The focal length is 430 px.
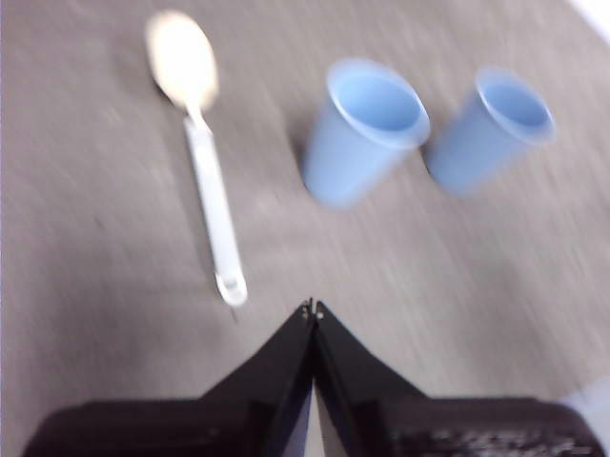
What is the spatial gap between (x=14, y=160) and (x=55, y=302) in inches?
4.75

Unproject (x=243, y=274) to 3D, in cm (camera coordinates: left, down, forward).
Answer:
(5.4, 3.6, 33.8)

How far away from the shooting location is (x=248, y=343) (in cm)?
31.1

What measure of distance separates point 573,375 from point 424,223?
191mm

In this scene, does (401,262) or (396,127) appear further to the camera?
(401,262)

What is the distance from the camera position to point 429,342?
1.191 ft

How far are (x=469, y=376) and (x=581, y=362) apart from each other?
131 mm

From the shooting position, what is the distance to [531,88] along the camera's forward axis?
643 millimetres

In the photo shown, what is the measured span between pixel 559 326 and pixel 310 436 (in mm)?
275

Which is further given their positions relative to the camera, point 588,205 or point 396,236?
point 588,205

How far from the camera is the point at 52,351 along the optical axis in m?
0.268

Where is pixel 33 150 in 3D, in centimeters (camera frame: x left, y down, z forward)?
(21.3, -6.0, 33.4)

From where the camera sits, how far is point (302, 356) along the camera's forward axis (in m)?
0.104

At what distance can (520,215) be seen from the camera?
0.486 metres

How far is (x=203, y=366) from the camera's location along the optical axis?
29.3 cm

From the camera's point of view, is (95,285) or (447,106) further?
(447,106)

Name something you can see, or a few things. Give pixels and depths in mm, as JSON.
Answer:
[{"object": "brush", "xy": [205, 157], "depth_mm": 364}]

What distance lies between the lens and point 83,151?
1.140 ft
